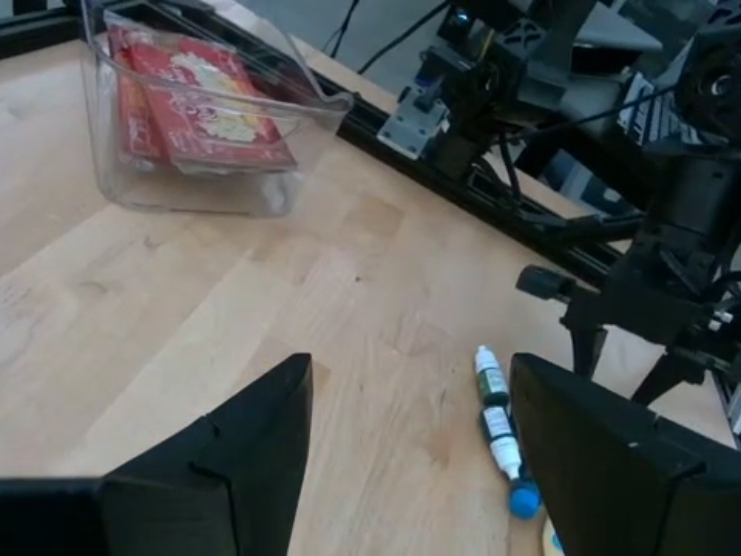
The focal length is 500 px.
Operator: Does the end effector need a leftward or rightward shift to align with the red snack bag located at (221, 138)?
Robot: left
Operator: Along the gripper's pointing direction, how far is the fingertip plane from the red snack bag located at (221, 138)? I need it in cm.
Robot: 27.5
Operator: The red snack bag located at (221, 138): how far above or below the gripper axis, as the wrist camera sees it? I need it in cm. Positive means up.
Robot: 3.1
